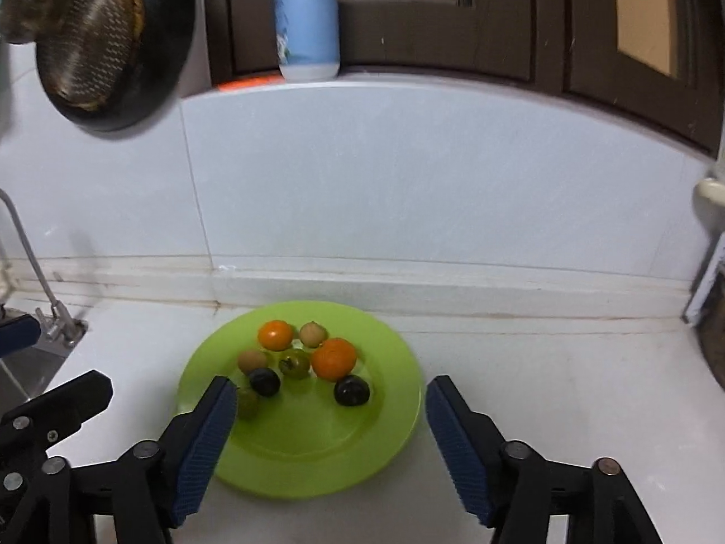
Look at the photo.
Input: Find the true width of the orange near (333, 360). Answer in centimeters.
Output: About 4.1 centimeters
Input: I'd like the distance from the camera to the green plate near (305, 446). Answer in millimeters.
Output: About 256 millimeters
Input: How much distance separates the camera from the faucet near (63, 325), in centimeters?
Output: About 36.5 centimeters
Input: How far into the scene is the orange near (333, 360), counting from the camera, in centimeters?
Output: About 29.3 centimeters
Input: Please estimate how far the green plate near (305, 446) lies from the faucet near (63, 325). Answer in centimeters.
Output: About 36.9 centimeters
